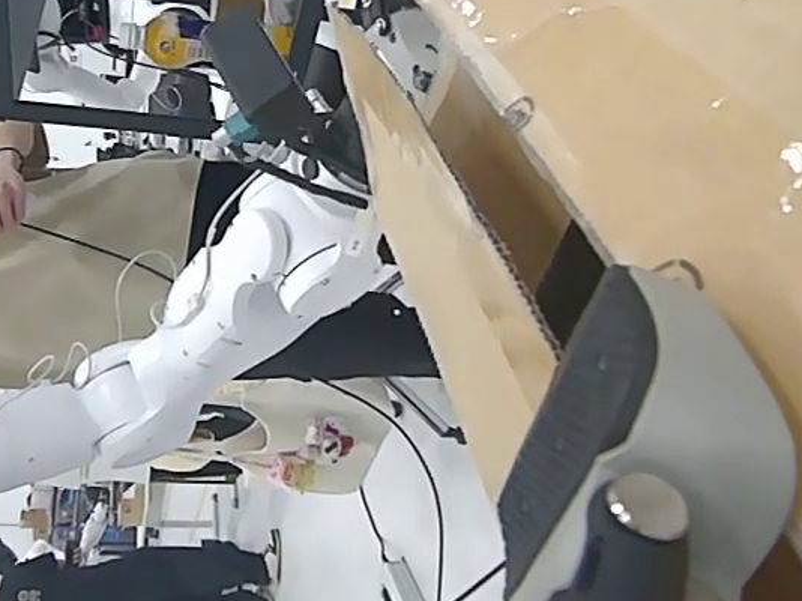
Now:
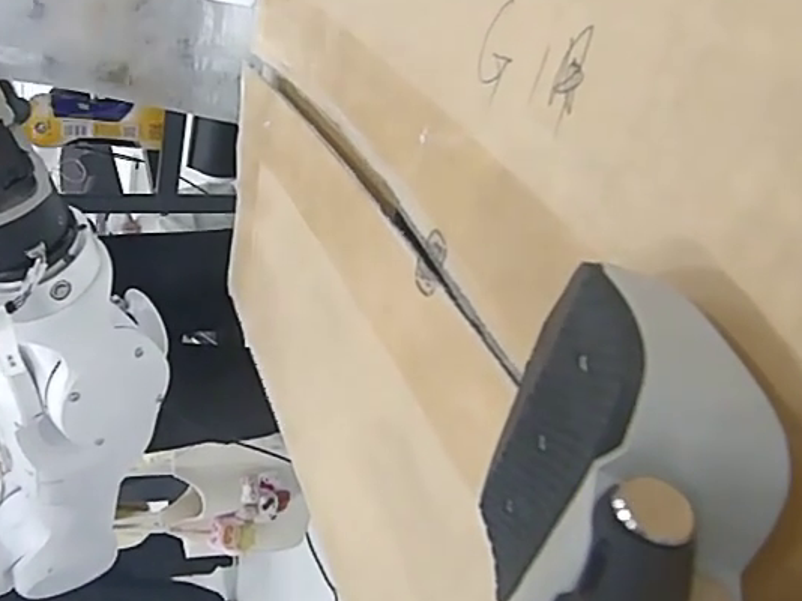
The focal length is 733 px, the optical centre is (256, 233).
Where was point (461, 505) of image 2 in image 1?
hidden
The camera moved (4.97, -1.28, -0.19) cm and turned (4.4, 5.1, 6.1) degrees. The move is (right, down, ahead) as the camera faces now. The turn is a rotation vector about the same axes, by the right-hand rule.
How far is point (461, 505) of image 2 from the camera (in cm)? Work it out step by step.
In image 1: hidden, so can't triangulate
Depth ≈ 15.9 cm
